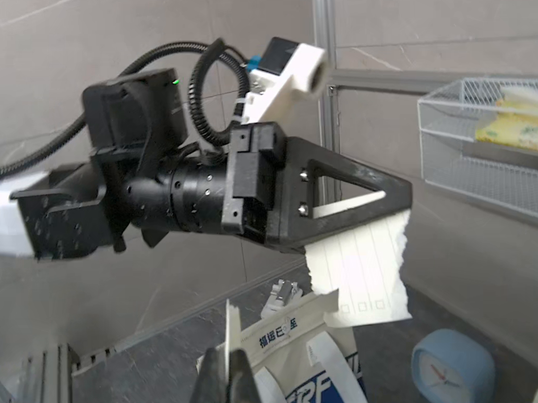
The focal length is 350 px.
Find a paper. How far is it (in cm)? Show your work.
Position in the image: (355, 260)
Endpoints: (310, 276), (400, 265)
Apparent size = √((400 - 310)² + (276 - 265)²) = 91 px
Real size ≈ 5.1 cm
Depth = focal length × real size / apparent size = 350 × 5.1 / 91 = 19.6 cm
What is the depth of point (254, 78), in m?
0.254
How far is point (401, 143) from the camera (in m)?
0.743
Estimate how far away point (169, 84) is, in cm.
25.7
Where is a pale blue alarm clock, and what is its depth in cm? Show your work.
Position in the image: (453, 364)
Endpoints: (430, 401), (477, 343)
Apparent size = √((477 - 430)² + (401 - 343)²) = 75 px
Real size ≈ 11.0 cm
Depth = focal length × real size / apparent size = 350 × 11.0 / 75 = 51.3 cm
